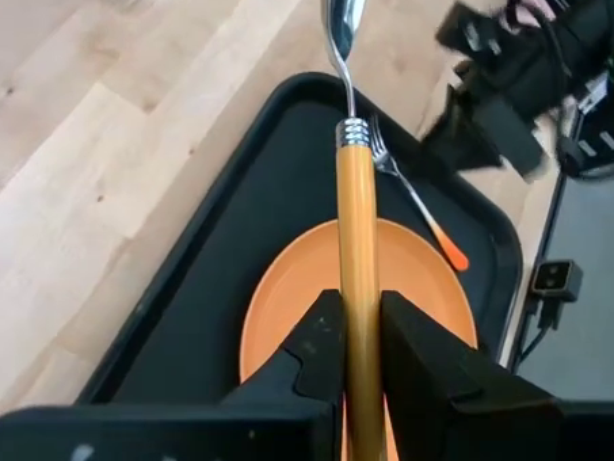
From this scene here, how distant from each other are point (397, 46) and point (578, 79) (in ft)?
0.82

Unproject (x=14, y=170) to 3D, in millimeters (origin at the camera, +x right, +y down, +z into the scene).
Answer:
(-214, -44, 325)

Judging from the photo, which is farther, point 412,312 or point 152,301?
point 152,301

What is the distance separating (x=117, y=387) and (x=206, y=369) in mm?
66

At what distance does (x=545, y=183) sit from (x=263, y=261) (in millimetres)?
430

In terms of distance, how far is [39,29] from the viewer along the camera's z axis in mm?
351

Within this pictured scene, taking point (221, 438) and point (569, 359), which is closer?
point (221, 438)

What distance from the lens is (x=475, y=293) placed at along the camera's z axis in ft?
1.64

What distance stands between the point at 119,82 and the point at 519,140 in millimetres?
315

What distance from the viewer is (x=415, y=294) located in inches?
17.74

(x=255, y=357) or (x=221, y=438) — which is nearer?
(x=221, y=438)

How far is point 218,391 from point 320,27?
378 millimetres

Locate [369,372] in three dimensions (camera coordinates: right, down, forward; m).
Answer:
(0.013, 0.029, 0.090)

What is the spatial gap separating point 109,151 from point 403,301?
329 mm

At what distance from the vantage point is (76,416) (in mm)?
35

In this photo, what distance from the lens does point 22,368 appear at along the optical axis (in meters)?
0.30

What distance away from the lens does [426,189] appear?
0.49 metres

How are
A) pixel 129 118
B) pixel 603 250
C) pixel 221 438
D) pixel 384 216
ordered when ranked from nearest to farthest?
pixel 221 438, pixel 129 118, pixel 384 216, pixel 603 250

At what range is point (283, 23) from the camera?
17.86 inches

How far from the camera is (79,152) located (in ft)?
1.14

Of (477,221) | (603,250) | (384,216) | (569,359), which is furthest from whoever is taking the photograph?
(603,250)

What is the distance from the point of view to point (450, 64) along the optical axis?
1.817 ft

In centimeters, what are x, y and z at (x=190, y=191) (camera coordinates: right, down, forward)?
(-9.9, -3.3, 37.9)
